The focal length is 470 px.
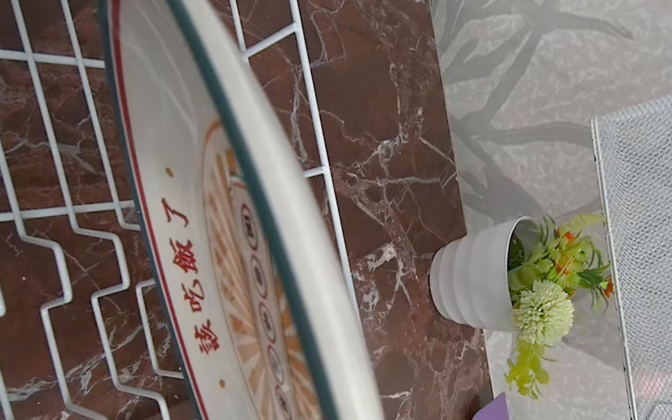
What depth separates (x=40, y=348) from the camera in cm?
29.6

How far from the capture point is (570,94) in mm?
605

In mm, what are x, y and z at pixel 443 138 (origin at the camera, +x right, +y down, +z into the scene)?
(148, -87, 634)

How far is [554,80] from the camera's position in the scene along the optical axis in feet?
2.036

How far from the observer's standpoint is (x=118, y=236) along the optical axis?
33.1 centimetres

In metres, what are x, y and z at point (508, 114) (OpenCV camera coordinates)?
(0.252, -0.127, 0.669)

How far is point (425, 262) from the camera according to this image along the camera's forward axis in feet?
1.870

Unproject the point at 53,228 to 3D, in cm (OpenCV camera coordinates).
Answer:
(-16.9, 1.3, 31.4)

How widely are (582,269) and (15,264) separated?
0.487 meters

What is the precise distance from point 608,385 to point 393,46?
51.6cm

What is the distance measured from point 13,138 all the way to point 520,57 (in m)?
0.582

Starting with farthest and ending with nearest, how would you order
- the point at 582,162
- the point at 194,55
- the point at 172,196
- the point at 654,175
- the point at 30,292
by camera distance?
the point at 582,162 → the point at 654,175 → the point at 30,292 → the point at 172,196 → the point at 194,55

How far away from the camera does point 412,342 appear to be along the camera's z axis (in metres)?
0.529

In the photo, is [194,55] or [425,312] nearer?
[194,55]

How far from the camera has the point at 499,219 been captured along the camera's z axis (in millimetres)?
688

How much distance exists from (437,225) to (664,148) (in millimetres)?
277

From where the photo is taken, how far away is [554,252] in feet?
1.547

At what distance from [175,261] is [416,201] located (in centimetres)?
43.7

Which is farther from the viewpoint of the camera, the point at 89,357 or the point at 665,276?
the point at 665,276

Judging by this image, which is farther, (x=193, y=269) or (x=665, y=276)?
(x=665, y=276)

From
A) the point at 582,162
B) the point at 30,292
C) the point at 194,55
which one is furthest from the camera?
the point at 582,162

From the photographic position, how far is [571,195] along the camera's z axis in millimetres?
613

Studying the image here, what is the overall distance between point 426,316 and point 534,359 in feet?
0.450
